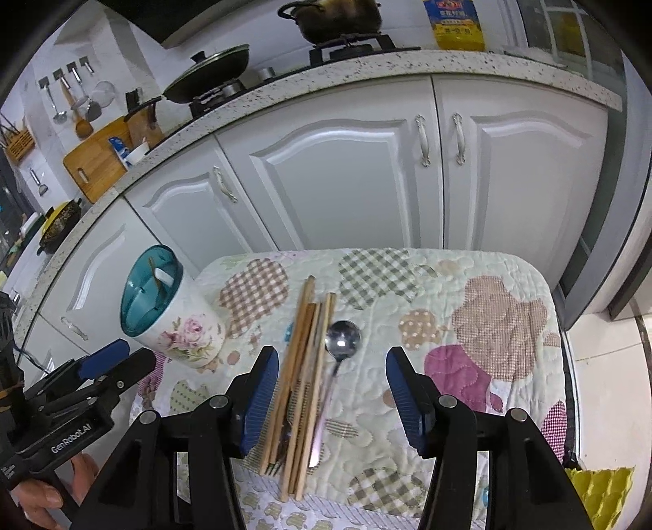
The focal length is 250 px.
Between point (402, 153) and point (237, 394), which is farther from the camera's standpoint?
point (402, 153)

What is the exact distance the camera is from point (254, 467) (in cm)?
20.8

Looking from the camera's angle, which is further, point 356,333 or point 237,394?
point 356,333

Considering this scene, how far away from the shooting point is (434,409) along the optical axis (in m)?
0.073

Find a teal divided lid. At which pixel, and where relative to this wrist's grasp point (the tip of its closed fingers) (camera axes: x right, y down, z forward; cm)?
(141, 293), offset (-27.2, -3.0, 16.1)

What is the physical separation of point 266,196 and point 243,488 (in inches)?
22.26

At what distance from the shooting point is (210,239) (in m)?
0.706

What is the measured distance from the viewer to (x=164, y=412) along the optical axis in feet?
0.911

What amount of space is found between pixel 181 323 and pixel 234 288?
14.7 cm

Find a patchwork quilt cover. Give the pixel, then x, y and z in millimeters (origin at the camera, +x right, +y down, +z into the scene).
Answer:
(468, 310), at (157, 24, 250)

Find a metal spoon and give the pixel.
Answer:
(340, 354)

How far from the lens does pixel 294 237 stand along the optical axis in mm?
653

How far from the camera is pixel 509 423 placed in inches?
2.27

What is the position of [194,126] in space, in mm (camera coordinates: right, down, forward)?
(-280, -338, 387)

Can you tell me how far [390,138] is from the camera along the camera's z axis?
1.303 ft

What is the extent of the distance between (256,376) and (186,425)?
1.41 inches

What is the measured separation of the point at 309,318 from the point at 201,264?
68.9 cm

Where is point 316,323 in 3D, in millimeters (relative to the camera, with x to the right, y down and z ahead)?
(-14, 41, 298)

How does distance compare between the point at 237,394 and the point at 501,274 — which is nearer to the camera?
the point at 237,394

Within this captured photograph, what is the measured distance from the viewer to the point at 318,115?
15.04 inches
